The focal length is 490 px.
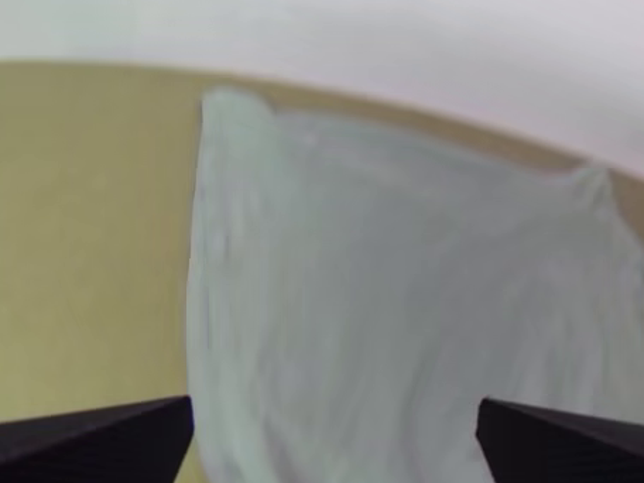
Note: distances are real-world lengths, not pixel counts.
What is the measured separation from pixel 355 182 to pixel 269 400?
25.4 cm

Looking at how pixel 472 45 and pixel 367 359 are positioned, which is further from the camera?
pixel 472 45

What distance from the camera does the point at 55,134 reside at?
439 mm

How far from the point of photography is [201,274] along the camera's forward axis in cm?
40.6

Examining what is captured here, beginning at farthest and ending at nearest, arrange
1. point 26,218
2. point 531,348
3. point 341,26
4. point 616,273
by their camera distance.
point 616,273 > point 341,26 > point 531,348 > point 26,218

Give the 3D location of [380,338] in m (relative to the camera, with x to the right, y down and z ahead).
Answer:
(0.052, 0.085, 0.424)

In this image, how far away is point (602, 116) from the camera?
2.265 ft

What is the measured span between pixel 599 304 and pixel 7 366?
2.101 ft

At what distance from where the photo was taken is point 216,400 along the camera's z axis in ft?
1.154

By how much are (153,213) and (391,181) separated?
10.22 inches

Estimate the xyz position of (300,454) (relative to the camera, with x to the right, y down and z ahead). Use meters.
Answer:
(-0.017, 0.161, 0.347)

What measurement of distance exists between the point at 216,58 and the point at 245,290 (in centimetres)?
30.2

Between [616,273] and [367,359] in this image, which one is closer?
[367,359]

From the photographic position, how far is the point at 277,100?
557 millimetres

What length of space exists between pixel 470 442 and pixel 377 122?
15.20 inches

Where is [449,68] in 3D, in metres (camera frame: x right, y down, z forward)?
(0.166, -0.231, 0.602)

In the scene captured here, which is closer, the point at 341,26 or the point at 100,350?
the point at 100,350

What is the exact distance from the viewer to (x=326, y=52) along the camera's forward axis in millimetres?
566

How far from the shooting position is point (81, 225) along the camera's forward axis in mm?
395

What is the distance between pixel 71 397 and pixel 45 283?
0.100m

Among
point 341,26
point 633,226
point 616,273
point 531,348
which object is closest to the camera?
point 531,348

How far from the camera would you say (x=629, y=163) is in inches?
31.48

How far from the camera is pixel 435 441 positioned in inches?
15.15
